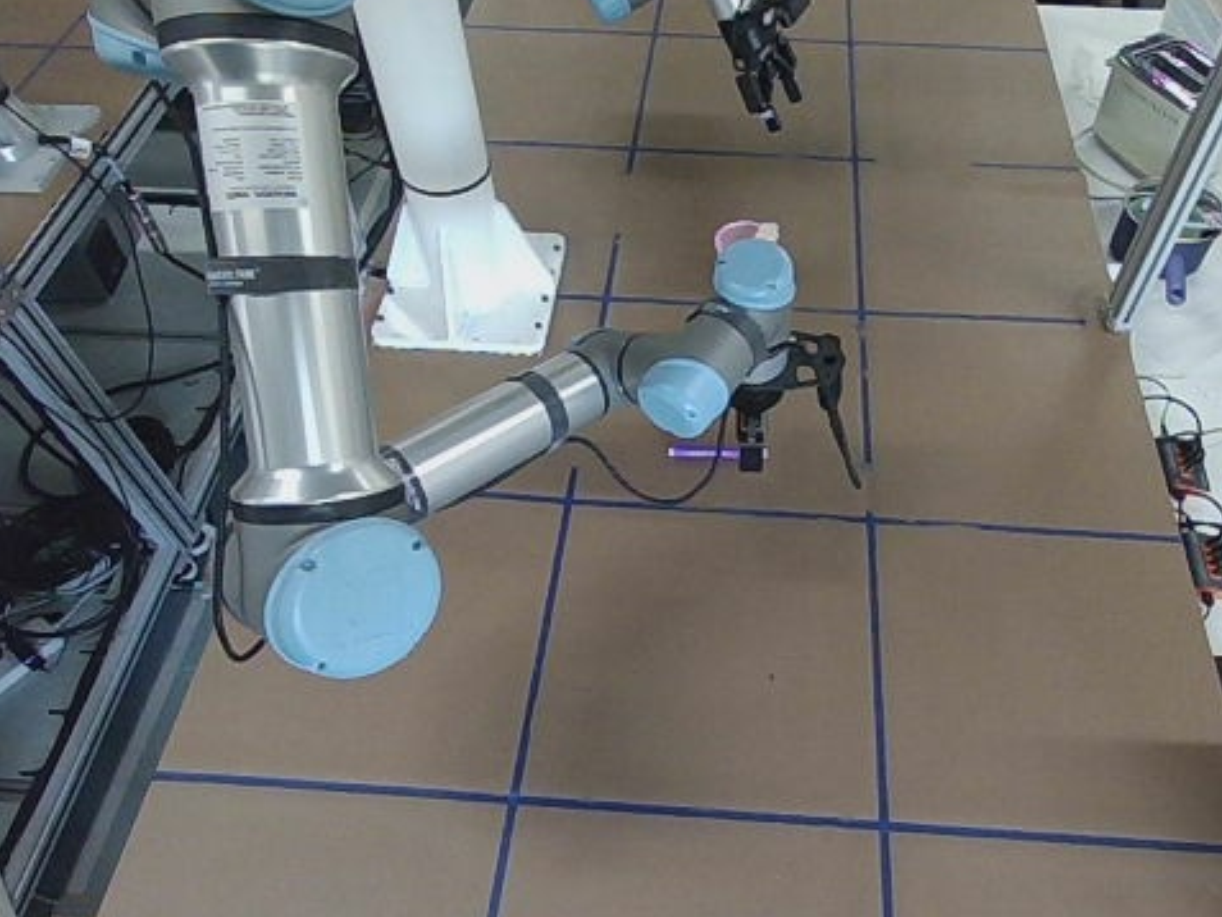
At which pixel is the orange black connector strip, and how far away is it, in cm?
(1213, 551), 128.1 cm
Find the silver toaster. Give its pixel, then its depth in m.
(1154, 85), 1.750 m
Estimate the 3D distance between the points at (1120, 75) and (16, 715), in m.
2.47
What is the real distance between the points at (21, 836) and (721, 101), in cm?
187.2
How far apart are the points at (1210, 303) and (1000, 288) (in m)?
0.43
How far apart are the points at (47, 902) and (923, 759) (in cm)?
168.9
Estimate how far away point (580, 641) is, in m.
1.13
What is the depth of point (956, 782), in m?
1.03
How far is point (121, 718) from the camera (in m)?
1.98
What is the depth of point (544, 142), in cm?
172.2
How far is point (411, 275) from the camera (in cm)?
146.1
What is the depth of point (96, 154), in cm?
176.3
